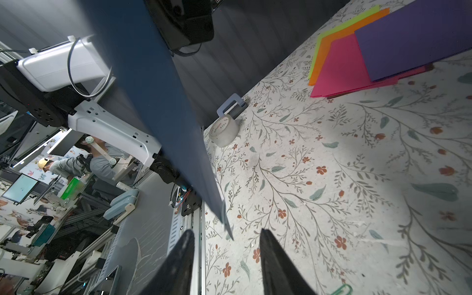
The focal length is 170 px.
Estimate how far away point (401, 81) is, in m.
0.277
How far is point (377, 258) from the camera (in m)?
0.181
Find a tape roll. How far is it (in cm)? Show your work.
Position in the image: (225, 128)
Endpoints: (213, 141), (234, 120)
Size in pixels = √((234 − 213)² + (141 − 120)²) = 30 px
Real size ≈ 9.1 cm
Distance = focal length × real size / size in pixels = 170 × 9.1 / 30 = 51.6 cm
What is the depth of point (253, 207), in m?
0.325
